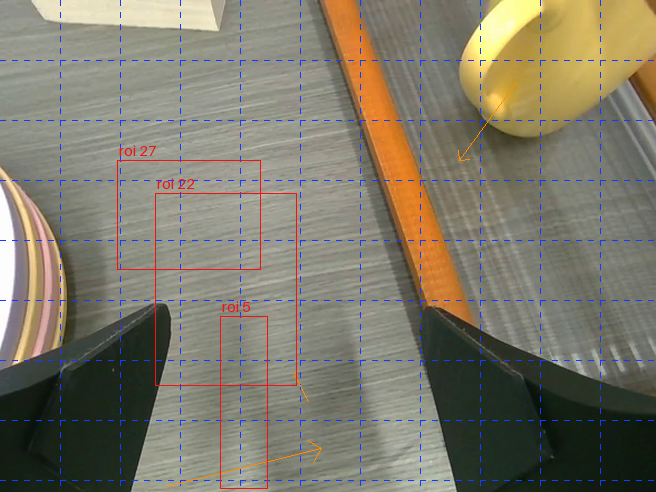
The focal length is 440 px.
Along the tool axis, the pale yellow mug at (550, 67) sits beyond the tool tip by 105 millimetres.
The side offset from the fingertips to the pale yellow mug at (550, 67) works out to 111 millimetres to the right.
